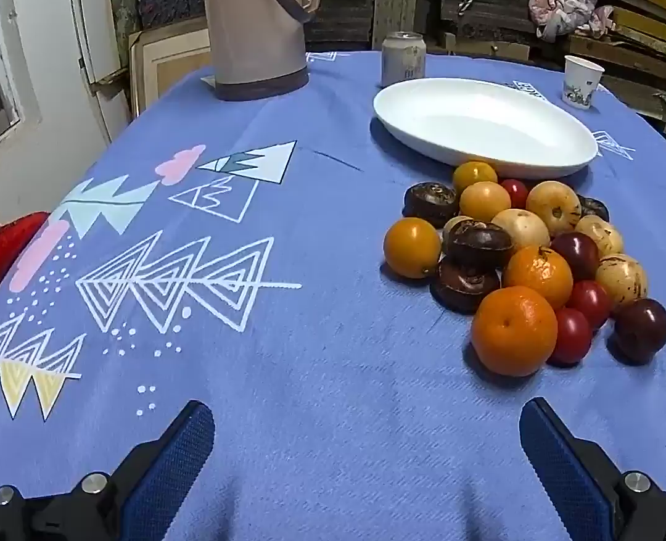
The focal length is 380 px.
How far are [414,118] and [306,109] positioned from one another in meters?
0.147

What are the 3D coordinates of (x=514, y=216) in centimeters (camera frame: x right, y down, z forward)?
(12.2, -3.8, 23.6)

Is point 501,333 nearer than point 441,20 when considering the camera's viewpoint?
Yes

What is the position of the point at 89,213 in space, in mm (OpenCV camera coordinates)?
(-257, -63, 337)

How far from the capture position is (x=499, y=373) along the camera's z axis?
0.189 metres

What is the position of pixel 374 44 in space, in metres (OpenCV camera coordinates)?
(0.147, -0.921, 1.337)

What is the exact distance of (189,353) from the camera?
215mm

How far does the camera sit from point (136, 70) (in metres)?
1.321

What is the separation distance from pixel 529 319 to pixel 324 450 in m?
0.119

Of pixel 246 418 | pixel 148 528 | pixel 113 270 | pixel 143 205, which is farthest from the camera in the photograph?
pixel 143 205

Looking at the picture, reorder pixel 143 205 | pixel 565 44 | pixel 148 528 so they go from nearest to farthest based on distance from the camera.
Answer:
pixel 148 528 → pixel 143 205 → pixel 565 44

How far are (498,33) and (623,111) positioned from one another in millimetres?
941

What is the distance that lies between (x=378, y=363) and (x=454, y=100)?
0.401m

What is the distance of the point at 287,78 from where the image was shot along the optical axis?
53.5 cm

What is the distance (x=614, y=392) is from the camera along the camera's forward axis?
0.554ft

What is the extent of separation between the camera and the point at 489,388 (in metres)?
0.184

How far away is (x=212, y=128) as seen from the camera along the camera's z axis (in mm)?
463

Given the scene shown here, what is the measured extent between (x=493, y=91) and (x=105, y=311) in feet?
1.699

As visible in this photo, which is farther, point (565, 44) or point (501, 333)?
point (565, 44)

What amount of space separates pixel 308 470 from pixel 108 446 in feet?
0.385

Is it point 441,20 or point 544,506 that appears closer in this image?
point 544,506

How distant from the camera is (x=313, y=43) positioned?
4.445 feet

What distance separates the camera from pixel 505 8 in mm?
1109
